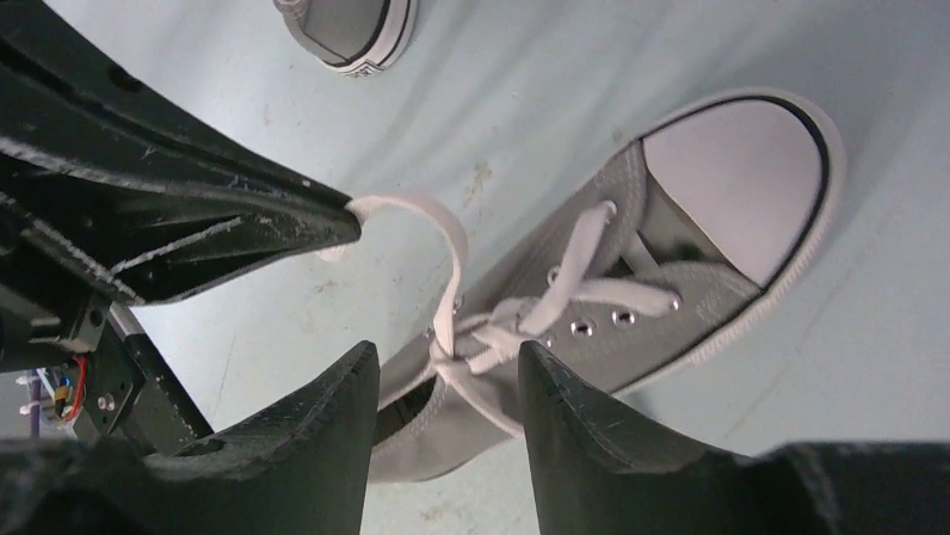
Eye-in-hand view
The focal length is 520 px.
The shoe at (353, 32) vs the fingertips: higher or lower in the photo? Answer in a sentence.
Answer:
In the photo, the shoe at (353, 32) appears higher than the fingertips.
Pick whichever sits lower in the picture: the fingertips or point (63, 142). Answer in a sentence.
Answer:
In the picture, the fingertips appear lower than point (63, 142).
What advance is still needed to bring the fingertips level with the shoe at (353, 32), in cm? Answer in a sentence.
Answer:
The forward offset of the shoe at (353, 32) from the gripper's fingertips along the tool axis is 19.4cm.
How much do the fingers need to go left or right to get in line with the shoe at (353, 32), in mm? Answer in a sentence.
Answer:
The left/right gap between the gripper fingers and the shoe at (353, 32) measures 49mm to the left.
